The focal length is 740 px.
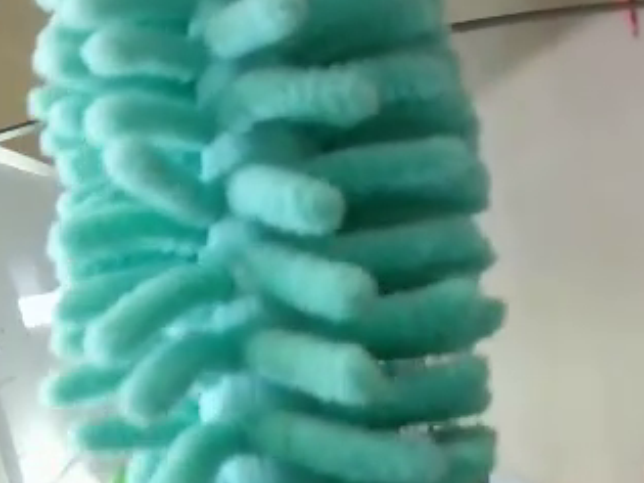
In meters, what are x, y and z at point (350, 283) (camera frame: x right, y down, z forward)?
(0.004, 0.006, 0.100)

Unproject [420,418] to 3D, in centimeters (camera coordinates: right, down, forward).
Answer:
(1.5, 2.6, 10.4)

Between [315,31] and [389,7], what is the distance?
1.2cm

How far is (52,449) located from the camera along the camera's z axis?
3.837 m

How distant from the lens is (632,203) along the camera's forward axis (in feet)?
1.327

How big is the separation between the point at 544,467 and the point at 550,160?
0.304m

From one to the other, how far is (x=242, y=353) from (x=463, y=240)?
37 millimetres

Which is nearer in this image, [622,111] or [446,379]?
[446,379]

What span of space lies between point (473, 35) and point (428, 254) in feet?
1.779

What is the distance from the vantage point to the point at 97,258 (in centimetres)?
11.1

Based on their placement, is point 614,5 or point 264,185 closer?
point 264,185

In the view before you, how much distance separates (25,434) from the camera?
11.592 feet

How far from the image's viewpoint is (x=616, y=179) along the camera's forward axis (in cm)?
42.0

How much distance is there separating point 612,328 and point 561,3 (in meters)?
0.211

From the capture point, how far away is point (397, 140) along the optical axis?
10.9 cm

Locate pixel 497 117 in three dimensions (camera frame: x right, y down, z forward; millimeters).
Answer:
(149, -104, 601)

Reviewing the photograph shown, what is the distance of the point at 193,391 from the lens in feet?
0.348

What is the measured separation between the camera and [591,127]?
17.19 inches

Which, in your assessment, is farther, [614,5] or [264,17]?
[614,5]

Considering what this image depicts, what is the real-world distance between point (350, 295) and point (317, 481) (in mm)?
27

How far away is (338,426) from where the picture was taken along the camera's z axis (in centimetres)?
10.1
